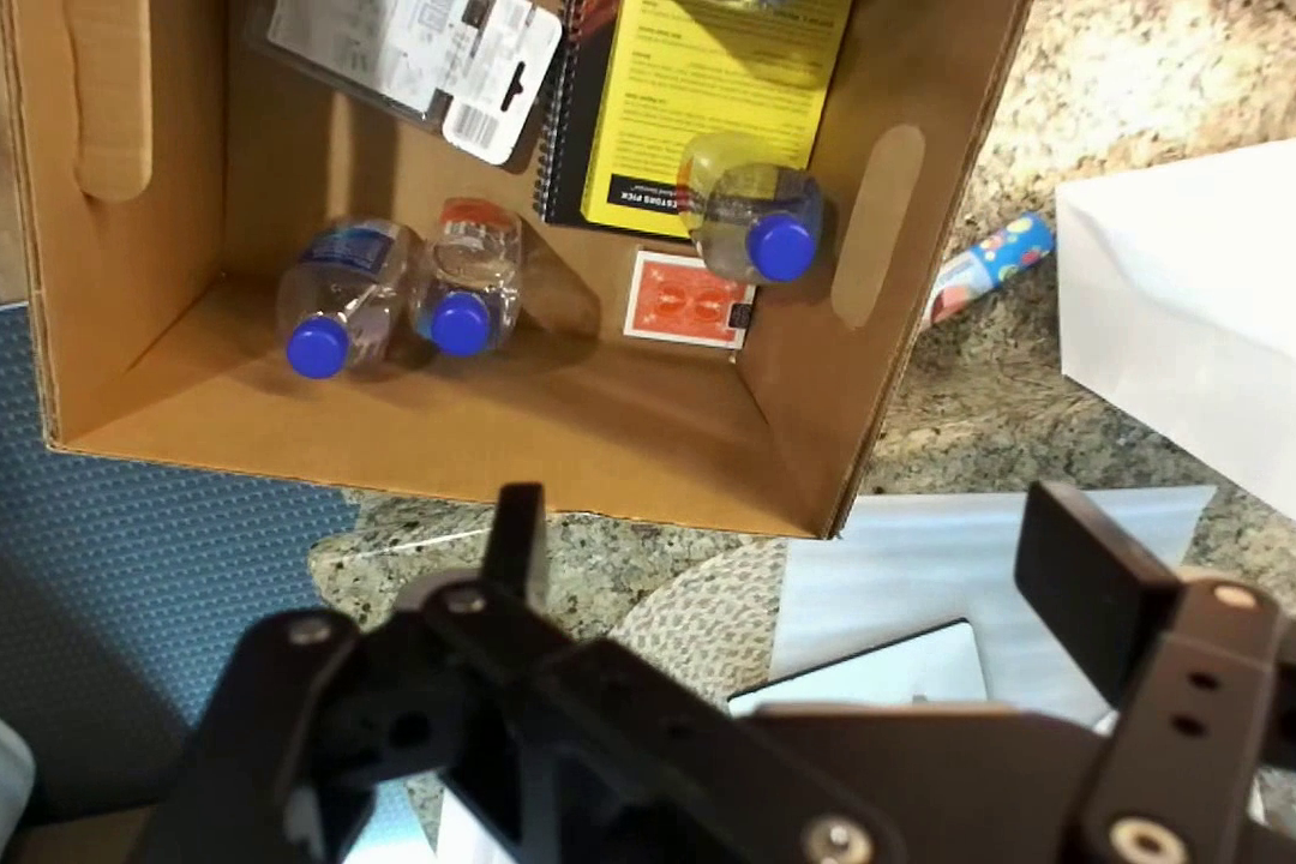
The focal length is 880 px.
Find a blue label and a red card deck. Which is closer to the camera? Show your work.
Blue label: at (353, 247), depth ≈ 53.4 cm
Red card deck: at (685, 301), depth ≈ 64.9 cm
Comparison: 53.4 < 64.9
Answer: blue label
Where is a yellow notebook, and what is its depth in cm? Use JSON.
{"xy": [691, 109], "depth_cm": 56.5}
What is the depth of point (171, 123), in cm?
48.9
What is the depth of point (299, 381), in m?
0.511
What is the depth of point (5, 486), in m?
1.610
